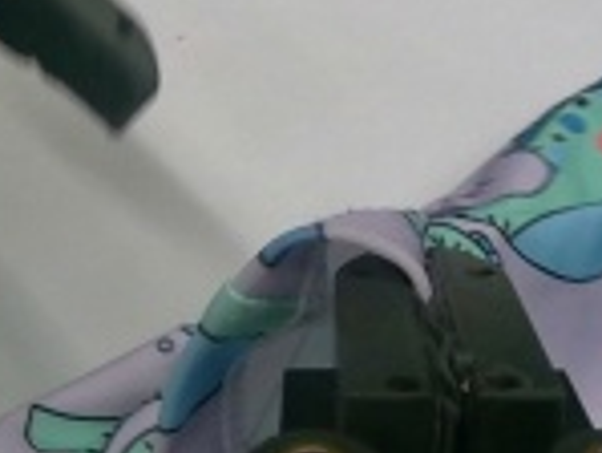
Figure out the depth difference between point 450,123 and the closer point 86,285
Report lengths in meters. Tell me briefly. 0.049 m.
Figure out the depth difference between point 313,91 and the closer point 349,341
Report lengths in meters. Tell me briefly. 0.157 m.
Figure out the depth difference between point 66,244 and the closer point 438,410
Report lengths in meters. Tell me briefly. 0.123 m.
